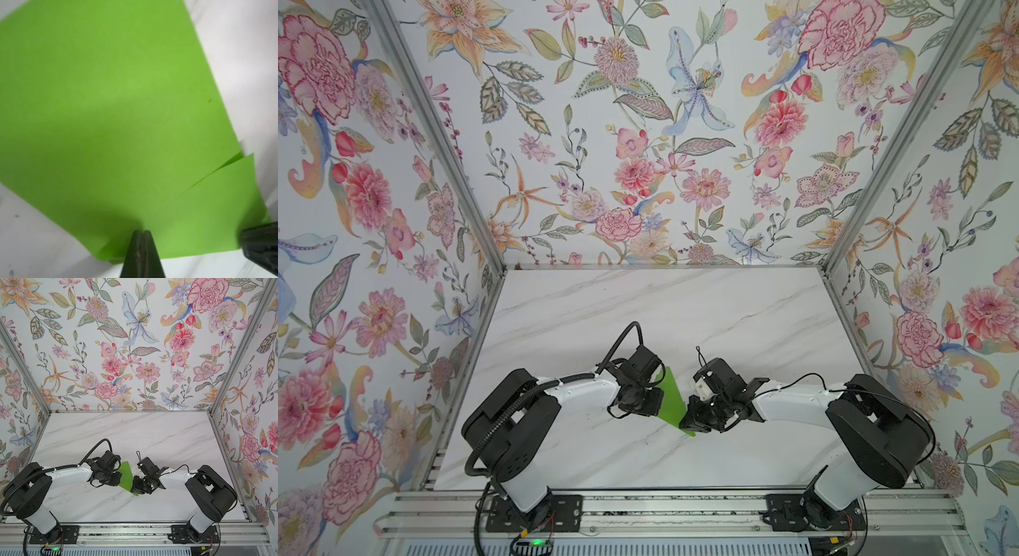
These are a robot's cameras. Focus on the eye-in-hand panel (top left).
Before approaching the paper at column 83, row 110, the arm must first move 24 mm to the left and 64 mm up.
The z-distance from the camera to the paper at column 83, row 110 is 77 mm.
